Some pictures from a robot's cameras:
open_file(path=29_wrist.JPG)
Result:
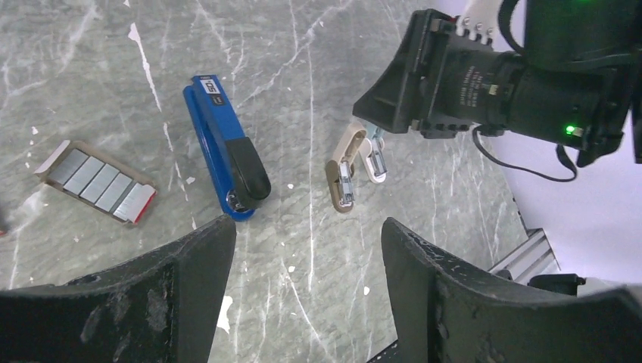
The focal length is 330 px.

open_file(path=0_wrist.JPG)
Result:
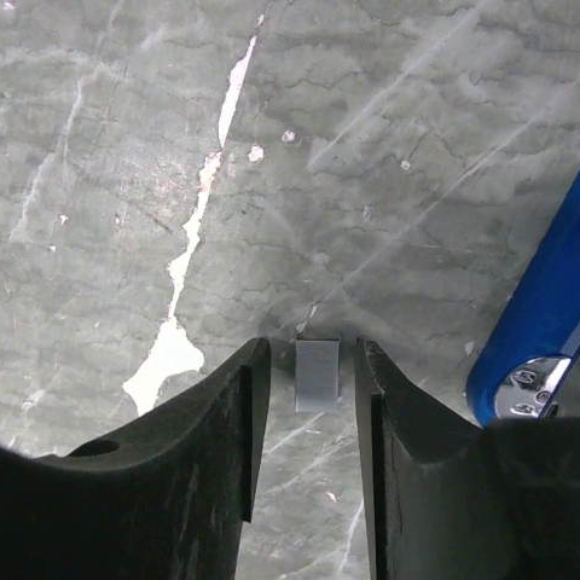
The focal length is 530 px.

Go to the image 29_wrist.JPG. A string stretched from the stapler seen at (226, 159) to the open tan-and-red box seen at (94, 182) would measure 11 centimeters.
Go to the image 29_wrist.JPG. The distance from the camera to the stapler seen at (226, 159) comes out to 30 centimeters.
